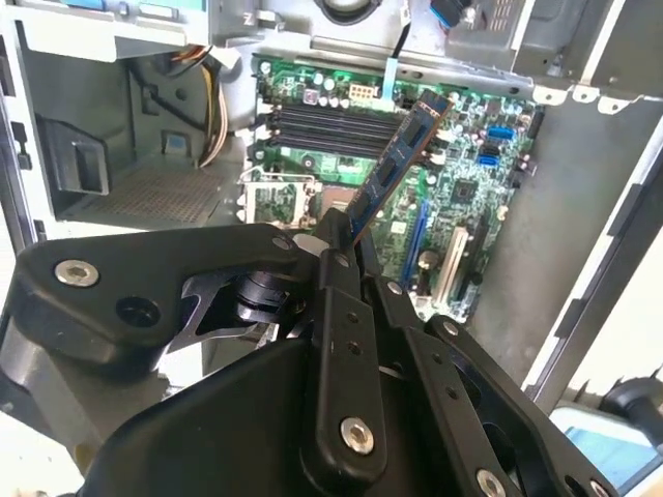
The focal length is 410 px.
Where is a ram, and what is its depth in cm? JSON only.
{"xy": [399, 171], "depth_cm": 13.4}
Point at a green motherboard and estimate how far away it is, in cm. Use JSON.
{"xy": [466, 186], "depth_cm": 38.1}
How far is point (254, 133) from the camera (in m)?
0.355
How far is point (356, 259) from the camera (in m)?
0.138
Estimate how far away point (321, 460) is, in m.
0.058
